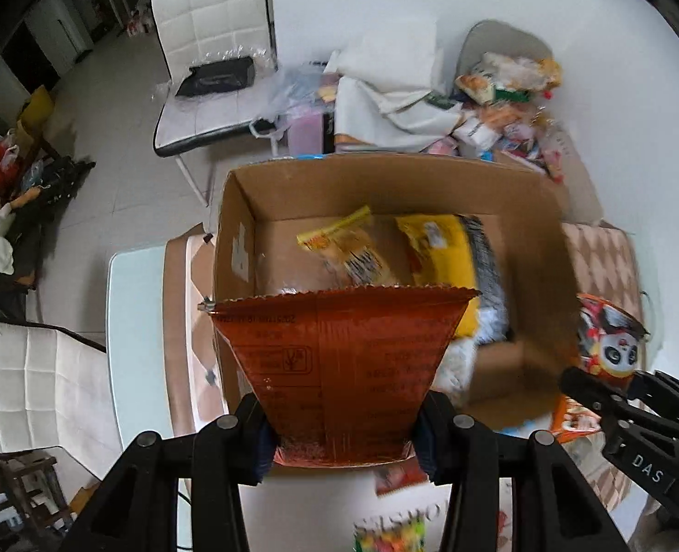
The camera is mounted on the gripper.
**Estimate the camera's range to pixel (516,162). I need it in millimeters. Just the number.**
694

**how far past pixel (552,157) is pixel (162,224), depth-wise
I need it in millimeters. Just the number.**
337

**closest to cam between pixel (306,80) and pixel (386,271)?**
pixel (386,271)

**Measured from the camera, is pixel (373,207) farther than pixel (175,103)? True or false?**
false

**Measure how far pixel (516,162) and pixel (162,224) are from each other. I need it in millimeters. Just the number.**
1335

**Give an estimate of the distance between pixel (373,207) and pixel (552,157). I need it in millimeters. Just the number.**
848

